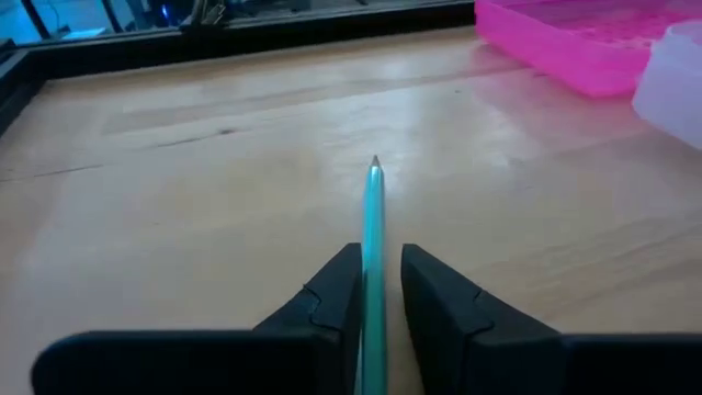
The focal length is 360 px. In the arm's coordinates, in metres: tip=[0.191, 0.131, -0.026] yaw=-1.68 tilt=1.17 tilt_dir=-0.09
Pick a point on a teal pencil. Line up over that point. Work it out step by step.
Teal pencil: at (371, 354)
Going straight down, the gripper lands at: (385, 275)
Offset right in the image ≈ -0.006 m
Offset up in the image ≈ -0.028 m
Image right, in the arm's axes = (cos(yaw), sin(yaw)) = (cos(-1.68), sin(-1.68)) = (-0.109, -0.994)
Image up, in the arm's axes = (-sin(yaw), cos(yaw)) = (0.994, -0.109)
Move = offset right * image right + offset up * image up = -0.006 * (-0.109, -0.994) + (-0.028) * (0.994, -0.109) = (-0.027, 0.009) m
New position = tip + move = (0.191, 0.131) + (-0.027, 0.009) = (0.164, 0.140) m
Distance to move = sqrt((-0.027)^2 + 0.009^2) = 0.028 m
Lined up before moving (within 0.02 m)? 0.028 >= 0.02, so no
